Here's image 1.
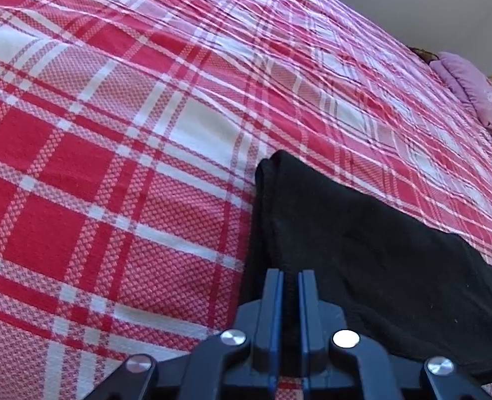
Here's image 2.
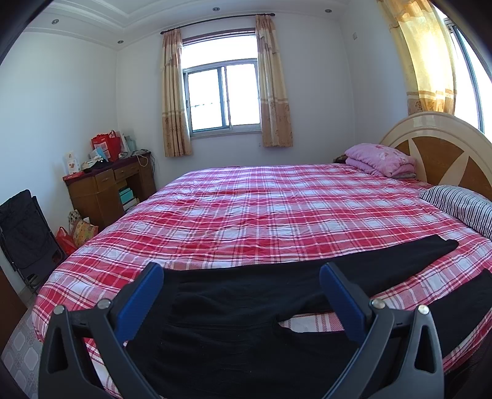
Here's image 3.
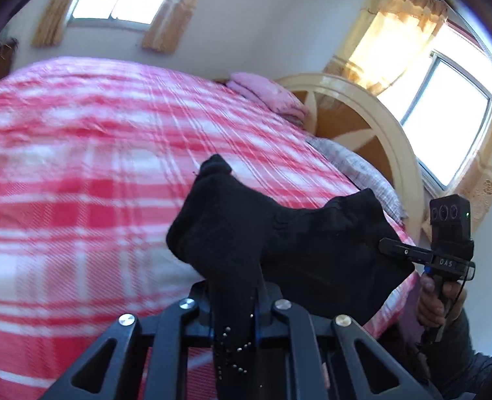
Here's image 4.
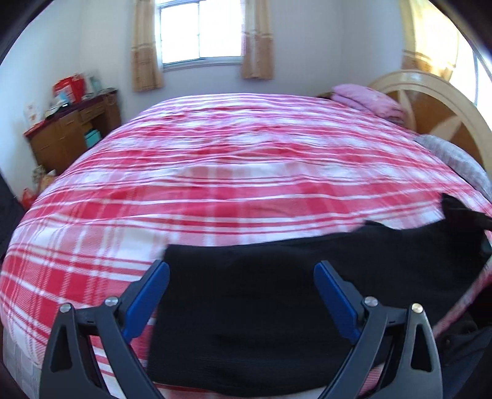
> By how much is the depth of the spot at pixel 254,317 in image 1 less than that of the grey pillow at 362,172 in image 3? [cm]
74.4
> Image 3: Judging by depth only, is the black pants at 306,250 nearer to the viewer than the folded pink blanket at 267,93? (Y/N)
Y
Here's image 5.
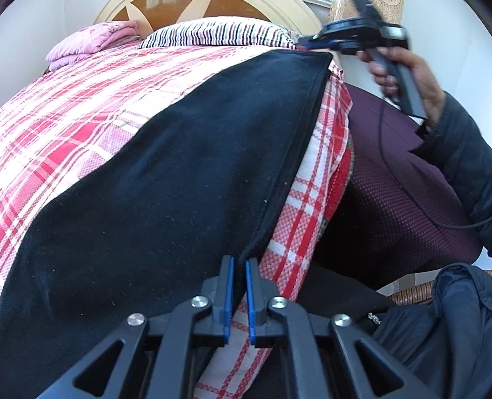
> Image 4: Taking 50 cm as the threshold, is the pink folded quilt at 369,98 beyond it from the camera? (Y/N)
Y
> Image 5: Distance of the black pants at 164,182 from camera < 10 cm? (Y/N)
N
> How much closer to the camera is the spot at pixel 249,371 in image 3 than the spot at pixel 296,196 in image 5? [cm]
8.0
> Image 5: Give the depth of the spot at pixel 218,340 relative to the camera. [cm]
6.1
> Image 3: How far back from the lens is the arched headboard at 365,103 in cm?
105.4
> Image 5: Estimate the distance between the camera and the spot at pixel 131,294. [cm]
9.6
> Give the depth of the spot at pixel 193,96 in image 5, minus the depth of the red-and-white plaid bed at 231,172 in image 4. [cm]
-11.9
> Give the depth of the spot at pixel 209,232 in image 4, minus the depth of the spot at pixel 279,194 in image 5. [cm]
6.7
